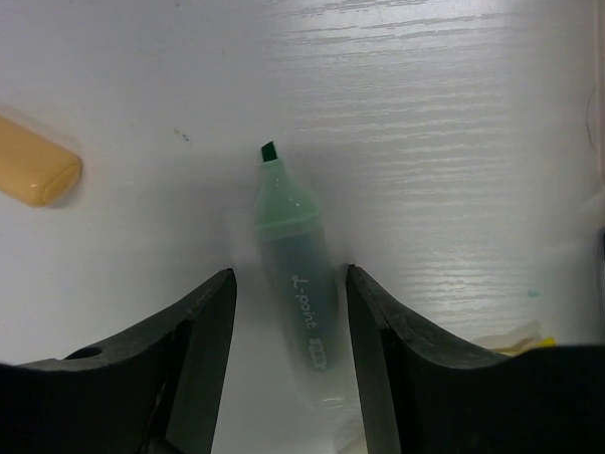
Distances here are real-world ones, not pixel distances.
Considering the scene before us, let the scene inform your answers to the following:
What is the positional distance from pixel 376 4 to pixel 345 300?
10.4 centimetres

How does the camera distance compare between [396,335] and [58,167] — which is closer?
[396,335]

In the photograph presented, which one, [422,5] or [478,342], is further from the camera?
[478,342]

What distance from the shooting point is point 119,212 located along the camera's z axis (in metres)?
0.15

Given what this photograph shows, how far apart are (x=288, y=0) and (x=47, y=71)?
0.283ft

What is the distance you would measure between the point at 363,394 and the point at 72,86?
5.46 inches

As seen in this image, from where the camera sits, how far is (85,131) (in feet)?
0.46

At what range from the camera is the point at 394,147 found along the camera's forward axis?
0.14m

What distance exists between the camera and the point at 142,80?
0.14m

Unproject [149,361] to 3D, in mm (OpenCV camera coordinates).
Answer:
(-27, 24, 70)

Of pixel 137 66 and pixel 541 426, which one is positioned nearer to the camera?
pixel 541 426

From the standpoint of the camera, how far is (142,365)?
6.7cm

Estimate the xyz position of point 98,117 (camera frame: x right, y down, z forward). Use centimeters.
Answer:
(-7.2, -3.9, 13.9)

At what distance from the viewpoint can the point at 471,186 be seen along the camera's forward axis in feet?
0.45

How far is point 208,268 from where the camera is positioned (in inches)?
6.02

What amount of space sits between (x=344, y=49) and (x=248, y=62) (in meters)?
0.03

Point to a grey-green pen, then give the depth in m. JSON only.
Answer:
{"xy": [297, 272], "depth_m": 0.145}

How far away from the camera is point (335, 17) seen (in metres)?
0.13
